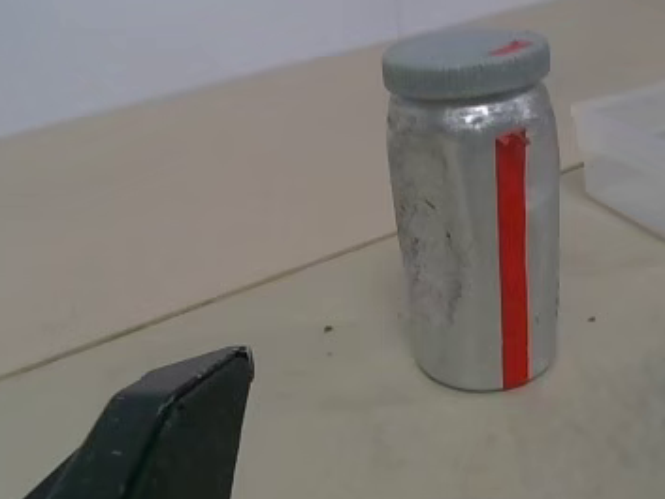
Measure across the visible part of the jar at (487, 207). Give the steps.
Actual span ~ 5.1 cm
Edges: (396, 216), (557, 201)
Apparent span = sqrt((557 - 396)**2 + (216 - 201)**2) = 162 px
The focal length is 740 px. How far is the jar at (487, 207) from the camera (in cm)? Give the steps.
Depth = focal length * actual span / apparent span = 740 * 5.1 / 162 = 23.3 cm
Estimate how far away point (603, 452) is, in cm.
22.1
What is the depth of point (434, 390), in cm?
25.6
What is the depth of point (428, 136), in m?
0.210
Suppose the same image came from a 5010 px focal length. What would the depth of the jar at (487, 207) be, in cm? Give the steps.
Depth = focal length * actual span / apparent span = 5010 * 5.1 / 162 = 157.7 cm
